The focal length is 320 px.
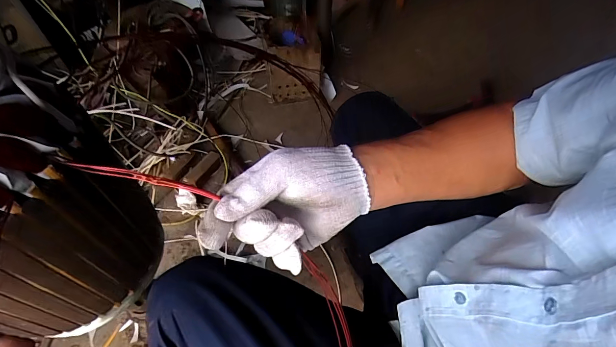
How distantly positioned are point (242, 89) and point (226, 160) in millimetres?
362

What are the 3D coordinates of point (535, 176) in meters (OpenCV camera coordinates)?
(0.234, 0.003, 0.327)

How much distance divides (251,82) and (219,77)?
13.3cm

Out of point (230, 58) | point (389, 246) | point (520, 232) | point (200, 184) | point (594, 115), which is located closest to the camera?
point (594, 115)

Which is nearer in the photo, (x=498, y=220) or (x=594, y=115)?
(x=594, y=115)

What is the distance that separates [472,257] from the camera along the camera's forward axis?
342 mm

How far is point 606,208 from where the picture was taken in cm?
19.8

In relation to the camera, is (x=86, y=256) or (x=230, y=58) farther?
(x=230, y=58)

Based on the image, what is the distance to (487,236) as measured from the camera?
36.2 cm

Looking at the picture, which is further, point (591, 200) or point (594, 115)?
point (594, 115)

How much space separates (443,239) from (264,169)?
28.6 centimetres

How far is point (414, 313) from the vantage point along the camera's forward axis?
0.356 metres

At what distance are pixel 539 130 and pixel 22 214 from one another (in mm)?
478

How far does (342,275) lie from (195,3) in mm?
1105

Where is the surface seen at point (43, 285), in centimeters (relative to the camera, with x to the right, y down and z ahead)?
(-26.9, 11.4, 32.5)

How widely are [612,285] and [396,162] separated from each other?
17.4 centimetres

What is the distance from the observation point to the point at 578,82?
295 mm

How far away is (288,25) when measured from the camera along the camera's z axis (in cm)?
112.6

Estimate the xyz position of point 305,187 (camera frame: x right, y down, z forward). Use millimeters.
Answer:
(-2, 12, 262)

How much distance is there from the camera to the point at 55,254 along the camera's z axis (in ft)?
1.039

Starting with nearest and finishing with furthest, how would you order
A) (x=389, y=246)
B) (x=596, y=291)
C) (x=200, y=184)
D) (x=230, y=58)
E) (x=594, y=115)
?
(x=596, y=291), (x=594, y=115), (x=389, y=246), (x=200, y=184), (x=230, y=58)

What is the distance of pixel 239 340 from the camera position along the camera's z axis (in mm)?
361

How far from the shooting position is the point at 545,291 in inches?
9.67
